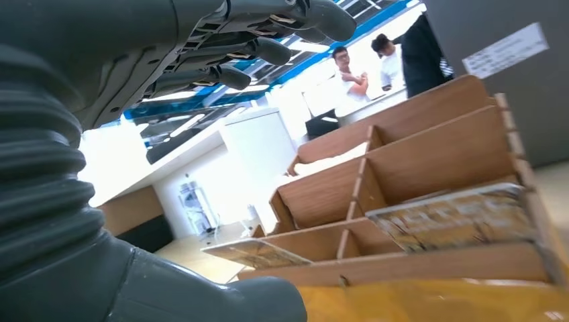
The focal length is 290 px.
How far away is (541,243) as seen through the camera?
0.360 feet

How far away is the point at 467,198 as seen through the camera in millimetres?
96
